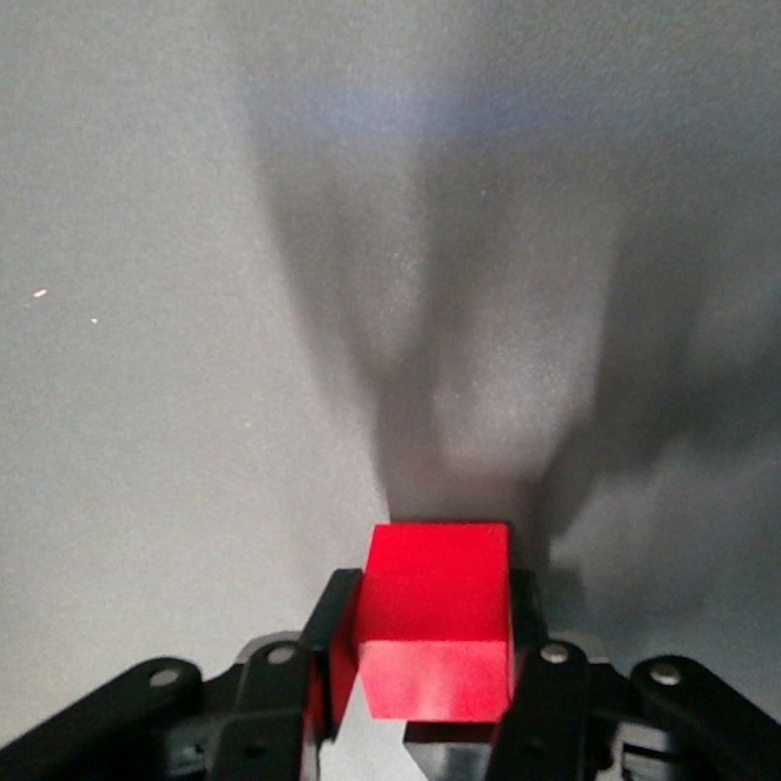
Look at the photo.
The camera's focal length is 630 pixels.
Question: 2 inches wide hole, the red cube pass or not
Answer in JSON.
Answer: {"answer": true}

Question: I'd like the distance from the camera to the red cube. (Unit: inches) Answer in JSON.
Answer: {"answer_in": 5.6}

